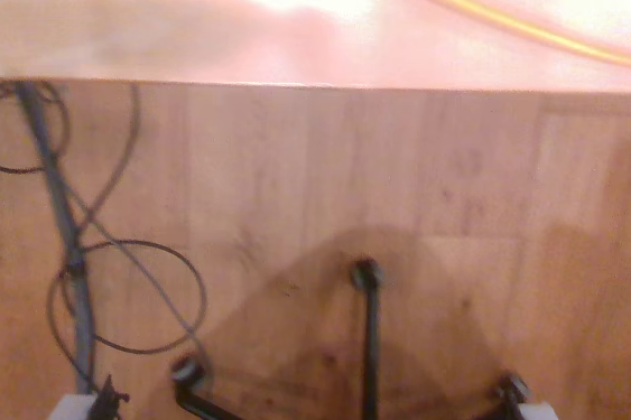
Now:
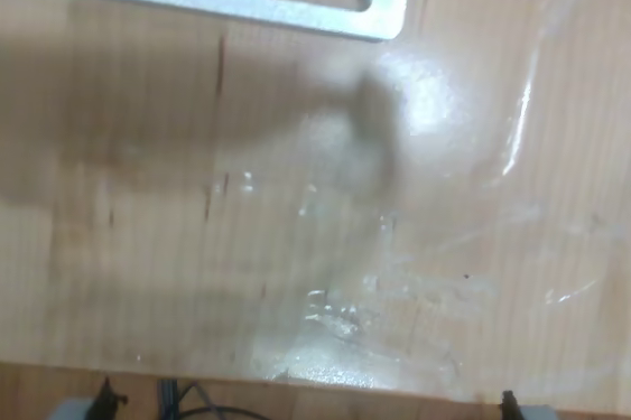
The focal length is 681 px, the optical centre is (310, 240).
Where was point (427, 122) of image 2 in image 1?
out of view
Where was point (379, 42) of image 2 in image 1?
out of view
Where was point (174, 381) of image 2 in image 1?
out of view
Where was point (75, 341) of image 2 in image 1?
out of view
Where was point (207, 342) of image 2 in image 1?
out of view
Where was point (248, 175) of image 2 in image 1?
out of view
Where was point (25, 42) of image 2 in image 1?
out of view
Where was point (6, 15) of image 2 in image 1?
out of view
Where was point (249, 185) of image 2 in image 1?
out of view
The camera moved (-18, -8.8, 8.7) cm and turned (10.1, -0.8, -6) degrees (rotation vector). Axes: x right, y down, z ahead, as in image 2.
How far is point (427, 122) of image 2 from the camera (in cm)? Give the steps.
In image 1: out of view, so can't triangulate
Depth by eye ≈ 20.8 cm
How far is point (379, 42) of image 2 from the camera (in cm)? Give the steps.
In image 1: out of view, so can't triangulate
Depth by eye ≈ 20.1 cm
